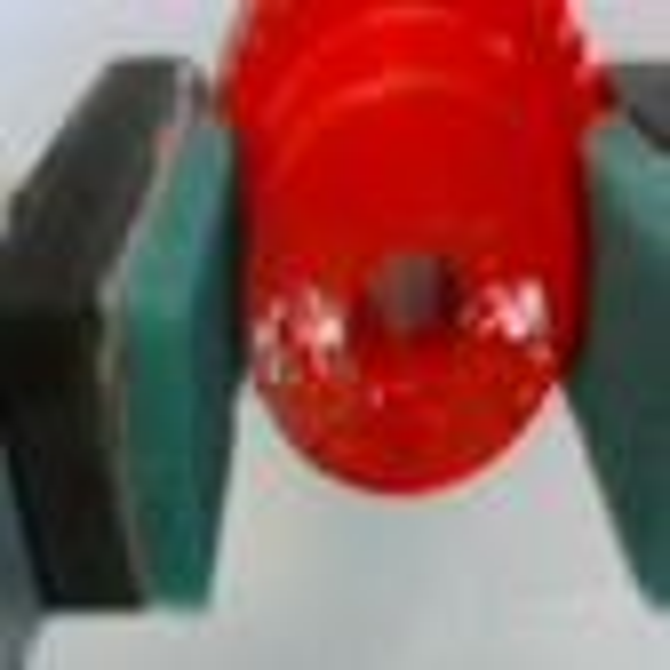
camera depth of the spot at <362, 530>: 14.4 inches
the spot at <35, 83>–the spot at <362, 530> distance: 13.2 inches
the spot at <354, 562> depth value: 14.7 inches
